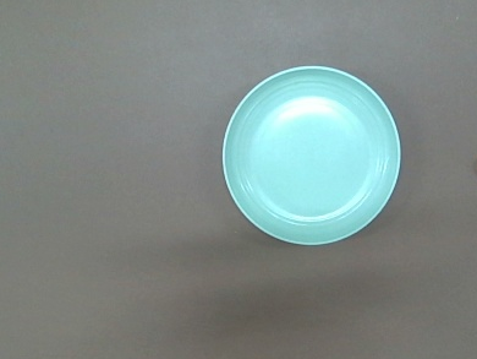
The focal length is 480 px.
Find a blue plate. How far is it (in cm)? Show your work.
Position in the image: (311, 151)
Opposite edges: (311, 66), (311, 244)
Apparent size = 244 - 66 = 178 px
Real size ~ 19.7 cm
Distance from the camera = focal length * real size / apparent size = 480 * 19.7 / 178 = 53.1 cm
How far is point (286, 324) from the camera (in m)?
0.591
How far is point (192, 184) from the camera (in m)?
0.557
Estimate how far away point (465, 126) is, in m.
0.544
